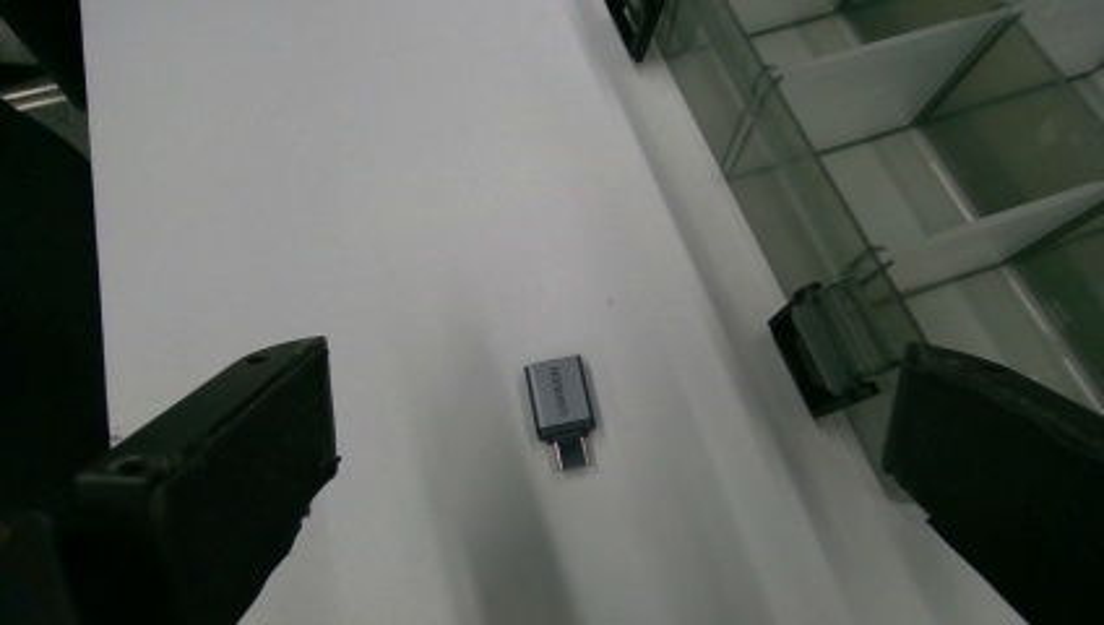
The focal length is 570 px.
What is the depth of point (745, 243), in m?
0.159
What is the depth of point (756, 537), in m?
0.132
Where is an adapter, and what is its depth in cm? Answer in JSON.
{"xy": [558, 389], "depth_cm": 13.8}
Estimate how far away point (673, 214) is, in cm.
16.3
